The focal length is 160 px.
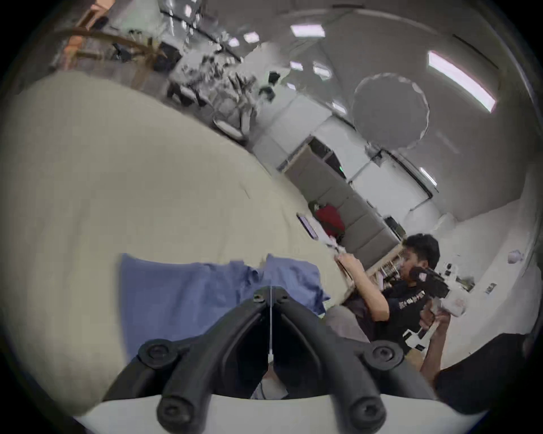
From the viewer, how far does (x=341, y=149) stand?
6.564m

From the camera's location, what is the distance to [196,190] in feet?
1.213

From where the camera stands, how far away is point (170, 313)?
0.482 ft

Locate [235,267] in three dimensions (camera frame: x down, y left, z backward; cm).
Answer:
(9.1, 6.6, -27.8)

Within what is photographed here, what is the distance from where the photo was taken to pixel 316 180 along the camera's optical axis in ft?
4.227

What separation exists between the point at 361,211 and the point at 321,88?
9.252 metres

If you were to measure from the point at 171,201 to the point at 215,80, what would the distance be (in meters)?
4.941

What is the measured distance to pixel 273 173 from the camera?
1.229 meters

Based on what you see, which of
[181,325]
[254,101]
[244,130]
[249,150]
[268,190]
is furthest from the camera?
[249,150]

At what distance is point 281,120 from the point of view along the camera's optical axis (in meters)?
3.047

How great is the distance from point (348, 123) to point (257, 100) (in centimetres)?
657.3

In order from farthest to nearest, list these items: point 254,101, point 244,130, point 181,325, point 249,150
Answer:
1. point 249,150
2. point 244,130
3. point 254,101
4. point 181,325

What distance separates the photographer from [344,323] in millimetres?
335

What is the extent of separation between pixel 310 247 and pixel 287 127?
3031 mm

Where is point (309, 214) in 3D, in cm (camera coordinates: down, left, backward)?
(-2.4, -25.2, -106.0)

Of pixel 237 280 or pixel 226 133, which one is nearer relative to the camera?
pixel 237 280

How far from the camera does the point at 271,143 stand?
10.323ft

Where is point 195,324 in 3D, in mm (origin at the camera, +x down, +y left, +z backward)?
(136, 97, -158)

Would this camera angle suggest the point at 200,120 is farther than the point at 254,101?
Yes

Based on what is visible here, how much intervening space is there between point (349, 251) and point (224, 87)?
475.8cm

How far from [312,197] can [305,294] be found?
1.053m

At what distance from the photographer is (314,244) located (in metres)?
0.742

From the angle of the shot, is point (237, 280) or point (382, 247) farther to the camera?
point (382, 247)
